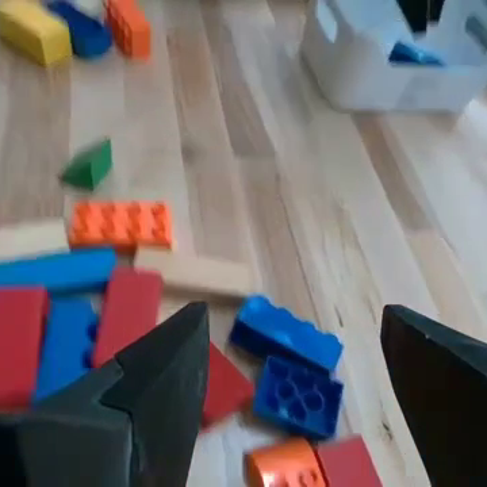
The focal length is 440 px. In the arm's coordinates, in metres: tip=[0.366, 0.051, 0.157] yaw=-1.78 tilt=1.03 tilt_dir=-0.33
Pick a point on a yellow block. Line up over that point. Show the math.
Yellow block: at (31, 29)
Spot straight below the gripper: (219, 461)
Error right in the image ≈ -0.184 m
Error up in the image ≈ 0.314 m
Image right, in the arm's axes = (cos(yaw), sin(yaw)) = (cos(-1.78), sin(-1.78)) = (-0.208, -0.978)
Image up, in the arm's axes = (-sin(yaw), cos(yaw)) = (0.978, -0.208)
Move = error right * image right + error up * image up = -0.184 * (-0.208, -0.978) + 0.314 * (0.978, -0.208) = (0.345, 0.115) m
Goal = tip + move = (0.366, 0.051) + (0.345, 0.115) = (0.711, 0.166) m
Distance to move = sqrt(0.345^2 + 0.115^2) = 0.364 m
Lined up before moving (within 0.02 m)? 0.364 >= 0.02, so no
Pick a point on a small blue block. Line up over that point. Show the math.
Small blue block: at (71, 329)
Spot straight below the gripper: (219, 461)
Error right in the image ≈ -0.086 m
Error up in the image ≈ 0.052 m
Image right, in the arm's axes = (cos(yaw), sin(yaw)) = (cos(-1.78), sin(-1.78)) = (-0.208, -0.978)
Image up, in the arm's axes = (-sin(yaw), cos(yaw)) = (0.978, -0.208)
Move = error right * image right + error up * image up = -0.086 * (-0.208, -0.978) + 0.052 * (0.978, -0.208) = (0.069, 0.073) m
Goal = tip + move = (0.366, 0.051) + (0.069, 0.073) = (0.435, 0.124) m
Distance to move = sqrt(0.069^2 + 0.073^2) = 0.100 m
Lined up before moving (within 0.02 m)? 0.100 >= 0.02, so no
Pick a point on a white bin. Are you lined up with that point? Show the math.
White bin: at (353, 27)
Spot straight below the gripper: (219, 461)
Error right in the image ≈ 0.085 m
Error up in the image ≈ 0.332 m
Image right, in the arm's axes = (cos(yaw), sin(yaw)) = (cos(-1.78), sin(-1.78)) = (-0.208, -0.978)
Image up, in the arm's axes = (-sin(yaw), cos(yaw)) = (0.978, -0.208)
Move = error right * image right + error up * image up = 0.085 * (-0.208, -0.978) + 0.332 * (0.978, -0.208) = (0.307, -0.152) m
Goal = tip + move = (0.366, 0.051) + (0.307, -0.152) = (0.673, -0.101) m
Distance to move = sqrt(0.307^2 + (-0.152)^2) = 0.343 m
Lined up (within 0.02 m)? 0.343 >= 0.02, so no
